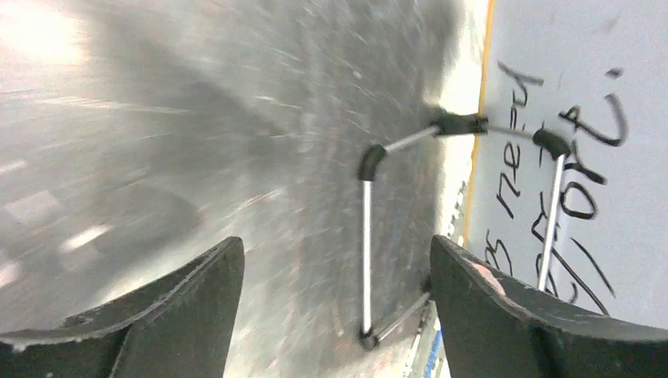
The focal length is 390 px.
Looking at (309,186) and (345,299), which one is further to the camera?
(345,299)

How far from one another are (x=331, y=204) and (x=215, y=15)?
0.383ft

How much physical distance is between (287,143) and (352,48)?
0.067 metres

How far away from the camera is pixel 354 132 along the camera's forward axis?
0.229 metres

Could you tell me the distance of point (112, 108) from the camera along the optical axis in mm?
123

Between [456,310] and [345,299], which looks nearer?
[456,310]

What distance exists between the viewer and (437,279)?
13.8 cm

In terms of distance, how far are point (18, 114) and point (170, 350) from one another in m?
0.075

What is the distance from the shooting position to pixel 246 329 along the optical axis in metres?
0.190

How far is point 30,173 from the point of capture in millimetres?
109

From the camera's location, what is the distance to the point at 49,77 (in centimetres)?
10.8

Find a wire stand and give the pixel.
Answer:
(368, 239)

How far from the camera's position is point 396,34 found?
0.244 meters

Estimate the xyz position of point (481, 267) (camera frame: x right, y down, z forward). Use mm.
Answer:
(41, 22, 108)

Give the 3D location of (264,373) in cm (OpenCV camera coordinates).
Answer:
(-3.7, 9.8, 20.7)

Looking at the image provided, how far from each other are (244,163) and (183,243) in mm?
41

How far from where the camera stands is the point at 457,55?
0.326 m

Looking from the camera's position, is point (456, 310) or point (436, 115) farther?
point (436, 115)
